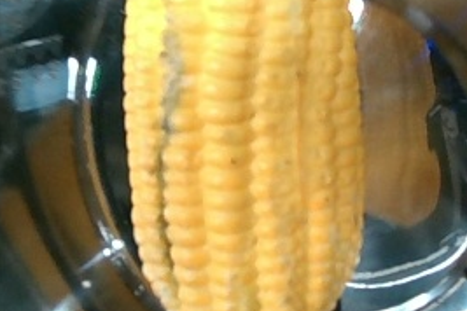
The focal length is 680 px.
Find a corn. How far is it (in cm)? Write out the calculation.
Pixel: (245, 156)
Edges: (131, 191), (365, 173)
Span in pixels = √((365 − 131)² + (191 − 173)²) = 235 px
Actual span ≈ 4.8 cm
Distance = focal length × actual span ÷ span in pixels = 680 × 4.8 ÷ 235 = 13.9 cm
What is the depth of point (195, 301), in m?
0.134
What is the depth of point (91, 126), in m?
0.231
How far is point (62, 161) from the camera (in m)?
0.228
